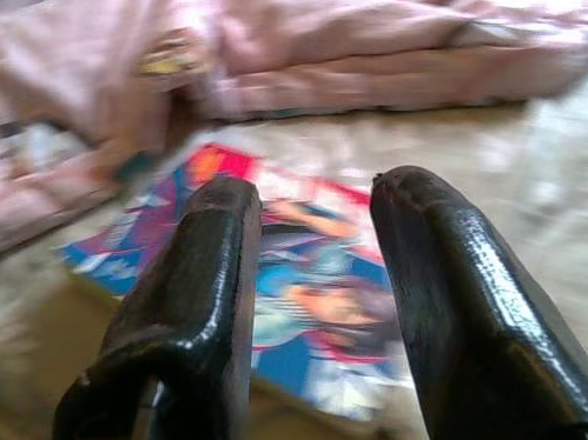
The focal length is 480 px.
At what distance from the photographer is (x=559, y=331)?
0.198 feet

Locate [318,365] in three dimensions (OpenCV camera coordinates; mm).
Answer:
(12, 70, 229)

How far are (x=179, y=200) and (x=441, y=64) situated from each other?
9.37 inches

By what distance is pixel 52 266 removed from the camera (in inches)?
12.99

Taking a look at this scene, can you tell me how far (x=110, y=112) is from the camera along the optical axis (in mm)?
383

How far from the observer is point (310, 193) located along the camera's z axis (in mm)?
328

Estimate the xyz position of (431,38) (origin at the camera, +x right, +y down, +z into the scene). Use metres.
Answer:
(0.114, -0.151, 0.387)

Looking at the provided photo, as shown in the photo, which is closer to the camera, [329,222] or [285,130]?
[329,222]

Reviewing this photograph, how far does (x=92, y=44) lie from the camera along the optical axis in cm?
40.4

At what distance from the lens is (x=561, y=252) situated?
28.8cm

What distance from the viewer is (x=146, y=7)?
1.396 ft

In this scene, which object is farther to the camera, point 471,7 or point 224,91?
point 471,7

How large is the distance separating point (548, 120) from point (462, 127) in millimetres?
69

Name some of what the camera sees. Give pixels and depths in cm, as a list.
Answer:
- book [292, 293]: 26.5 cm

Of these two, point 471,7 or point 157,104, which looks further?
point 471,7

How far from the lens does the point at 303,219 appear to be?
1.016 ft

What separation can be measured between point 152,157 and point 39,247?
4.02 inches

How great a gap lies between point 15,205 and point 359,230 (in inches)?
9.36
